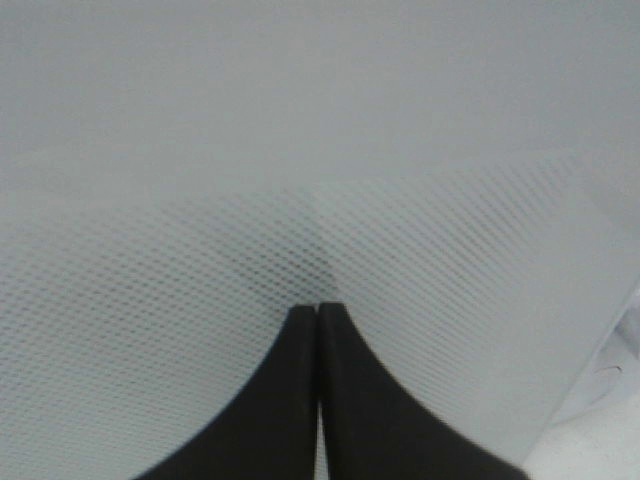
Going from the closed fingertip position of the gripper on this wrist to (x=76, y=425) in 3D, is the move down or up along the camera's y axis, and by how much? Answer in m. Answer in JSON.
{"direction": "down", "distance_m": 0.024}

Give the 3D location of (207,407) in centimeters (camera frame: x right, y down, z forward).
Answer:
(-3.2, 5.5, 14.3)

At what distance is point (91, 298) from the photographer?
0.119 m

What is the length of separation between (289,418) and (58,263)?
0.233 feet

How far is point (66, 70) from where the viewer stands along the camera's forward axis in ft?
0.328

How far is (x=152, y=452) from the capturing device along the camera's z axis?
145 mm

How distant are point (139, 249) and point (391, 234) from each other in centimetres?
6.6

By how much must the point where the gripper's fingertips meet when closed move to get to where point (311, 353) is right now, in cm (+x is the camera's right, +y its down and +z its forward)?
(-0.1, -0.6, -2.6)

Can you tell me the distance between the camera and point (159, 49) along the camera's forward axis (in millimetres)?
103

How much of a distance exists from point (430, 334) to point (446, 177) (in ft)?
0.176

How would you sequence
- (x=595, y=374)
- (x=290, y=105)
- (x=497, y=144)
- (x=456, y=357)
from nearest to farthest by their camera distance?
(x=290, y=105)
(x=497, y=144)
(x=456, y=357)
(x=595, y=374)

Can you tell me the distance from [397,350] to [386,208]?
0.051 meters

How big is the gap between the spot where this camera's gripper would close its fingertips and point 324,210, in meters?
0.035

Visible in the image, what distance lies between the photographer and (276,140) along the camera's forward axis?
11.7cm

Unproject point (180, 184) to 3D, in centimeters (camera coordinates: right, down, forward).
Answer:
(-3.2, -0.8, 11.5)

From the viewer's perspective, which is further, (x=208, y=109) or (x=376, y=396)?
(x=208, y=109)

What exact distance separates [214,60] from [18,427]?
106 mm

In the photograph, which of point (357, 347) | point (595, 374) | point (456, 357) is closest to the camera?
point (357, 347)

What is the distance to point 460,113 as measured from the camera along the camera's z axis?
0.423ft

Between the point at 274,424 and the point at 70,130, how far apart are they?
7.4 centimetres

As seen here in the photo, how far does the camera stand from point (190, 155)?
0.370 feet

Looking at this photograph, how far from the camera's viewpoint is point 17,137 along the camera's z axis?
10.2cm

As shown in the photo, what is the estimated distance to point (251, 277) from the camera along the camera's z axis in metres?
0.130

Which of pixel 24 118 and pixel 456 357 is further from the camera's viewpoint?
pixel 456 357

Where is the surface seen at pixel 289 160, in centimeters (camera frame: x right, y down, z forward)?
(-0.7, -1.4, 12.0)

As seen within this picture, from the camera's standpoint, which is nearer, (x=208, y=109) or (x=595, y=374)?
(x=208, y=109)

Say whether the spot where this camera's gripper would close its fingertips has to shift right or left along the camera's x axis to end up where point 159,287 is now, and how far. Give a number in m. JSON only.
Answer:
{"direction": "left", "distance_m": 0.039}
